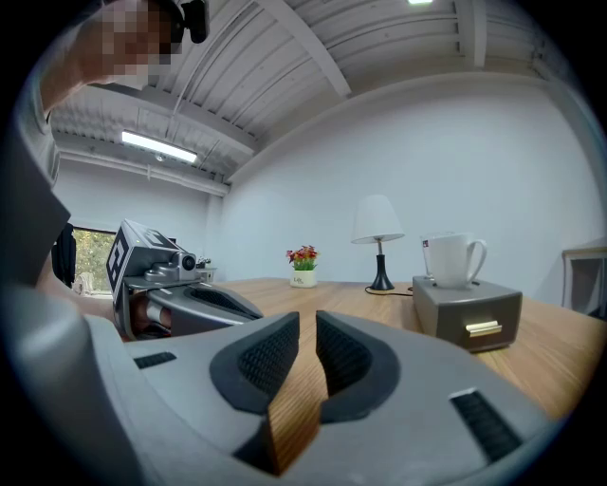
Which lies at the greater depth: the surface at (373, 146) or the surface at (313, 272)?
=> the surface at (373, 146)
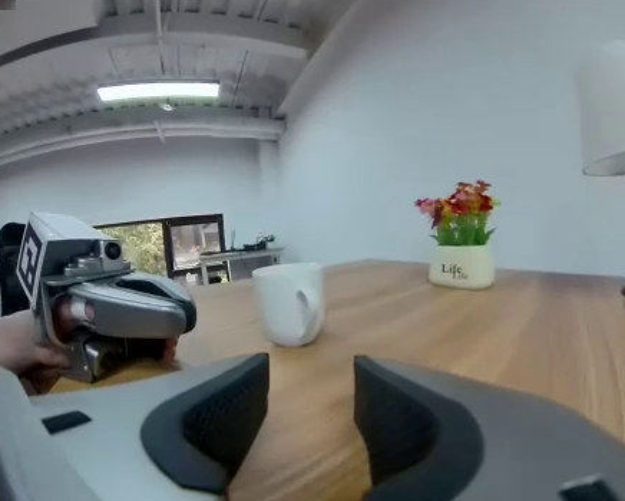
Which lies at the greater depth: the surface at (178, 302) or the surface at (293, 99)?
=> the surface at (293, 99)
